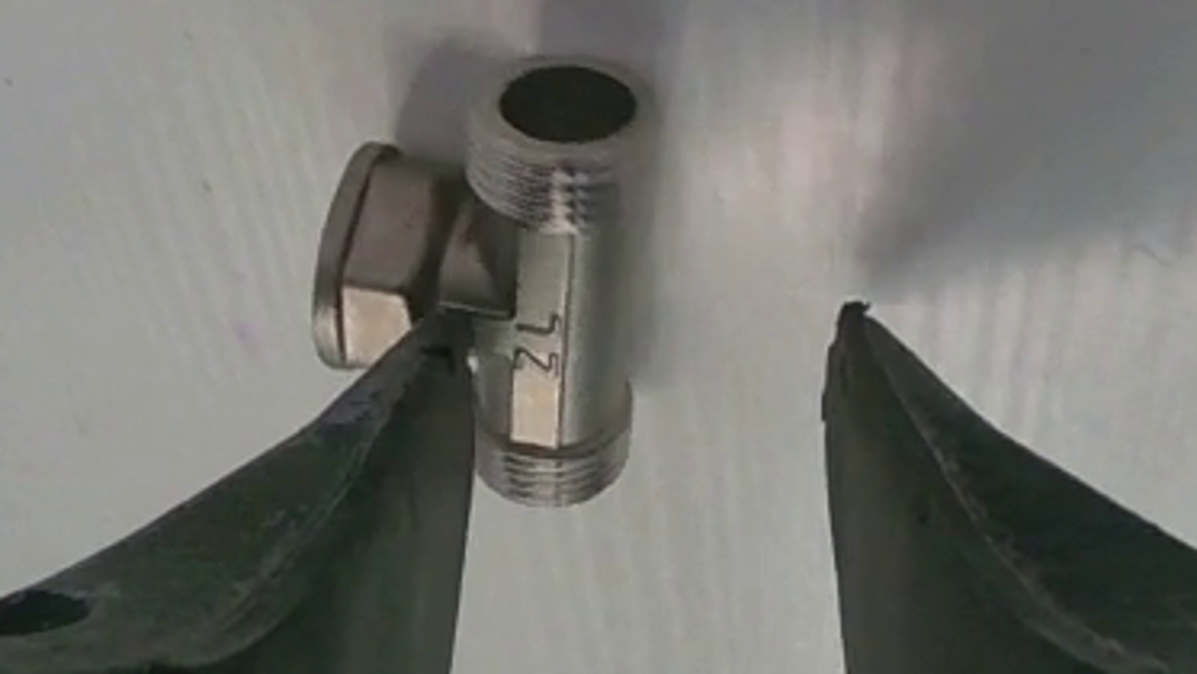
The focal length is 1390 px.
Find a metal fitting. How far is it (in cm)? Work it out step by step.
Pixel: (489, 239)
Endpoints: (320, 268), (630, 286)
Size in the image = √((630 − 320)² + (286 − 268)²) = 311 px
Physical size ≈ 3.3 cm
Depth = focal length × physical size ÷ size in the image = 1390 × 3.3 ÷ 311 = 14.7 cm
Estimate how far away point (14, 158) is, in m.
0.185
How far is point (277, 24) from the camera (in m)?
0.158
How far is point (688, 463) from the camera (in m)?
0.179
